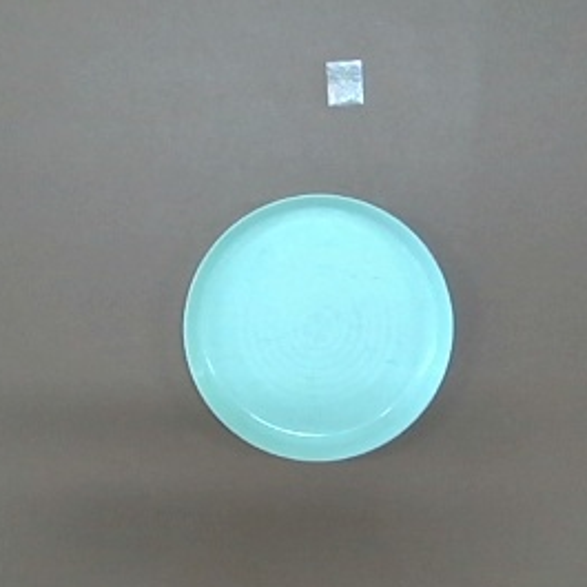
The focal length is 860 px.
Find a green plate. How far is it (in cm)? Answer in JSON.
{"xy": [320, 326], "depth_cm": 60.5}
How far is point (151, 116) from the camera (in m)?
0.587
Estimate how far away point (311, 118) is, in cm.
58.7
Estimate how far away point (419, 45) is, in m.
0.581
